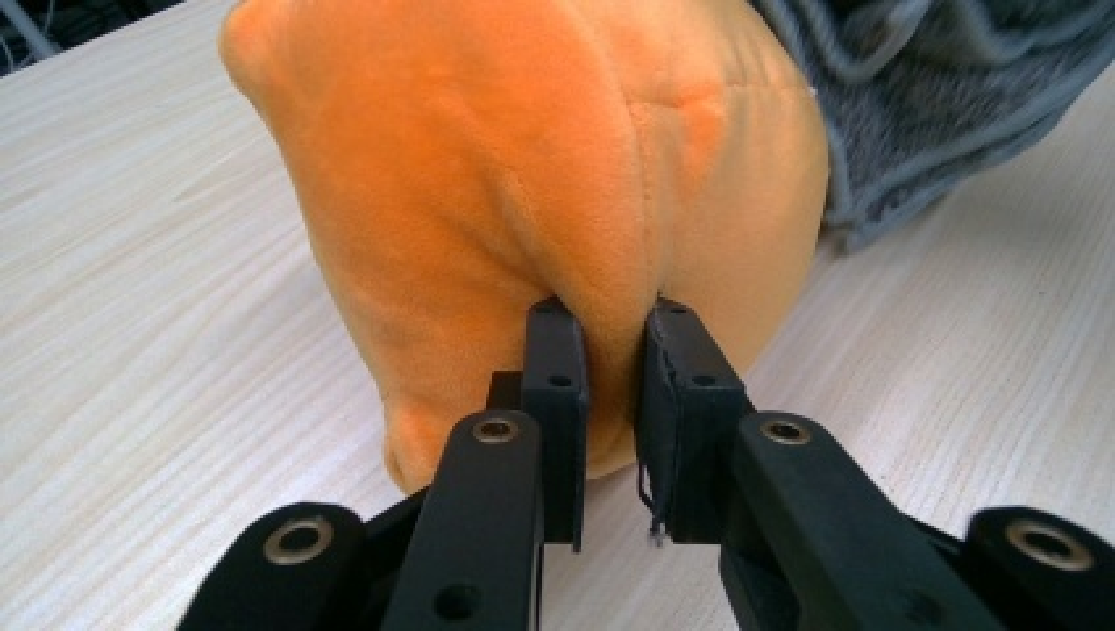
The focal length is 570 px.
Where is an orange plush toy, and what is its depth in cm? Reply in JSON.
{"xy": [543, 148], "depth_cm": 9.7}
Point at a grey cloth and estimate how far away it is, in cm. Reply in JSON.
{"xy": [950, 77], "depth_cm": 16.0}
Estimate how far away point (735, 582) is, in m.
0.074
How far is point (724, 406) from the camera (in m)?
0.075
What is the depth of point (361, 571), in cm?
5.8
